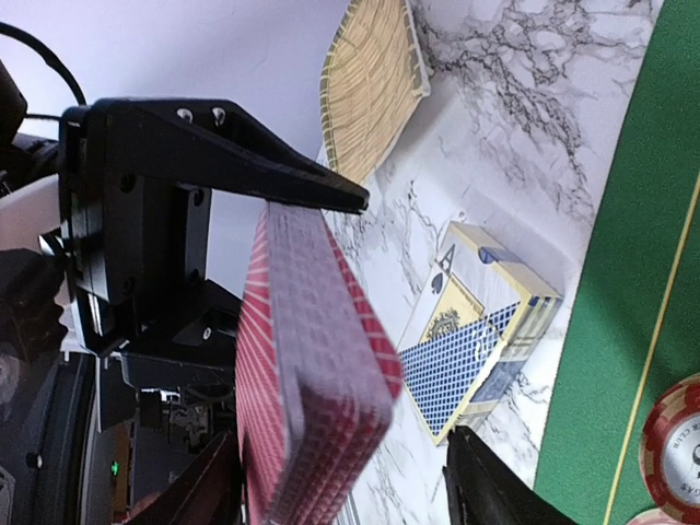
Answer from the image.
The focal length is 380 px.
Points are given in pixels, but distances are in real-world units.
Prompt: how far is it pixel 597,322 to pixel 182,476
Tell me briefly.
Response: Best guess: 5.4 inches.

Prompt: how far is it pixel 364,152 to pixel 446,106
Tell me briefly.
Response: Best guess: 2.9 inches.

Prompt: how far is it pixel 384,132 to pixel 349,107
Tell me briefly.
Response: Best guess: 4.1 inches.

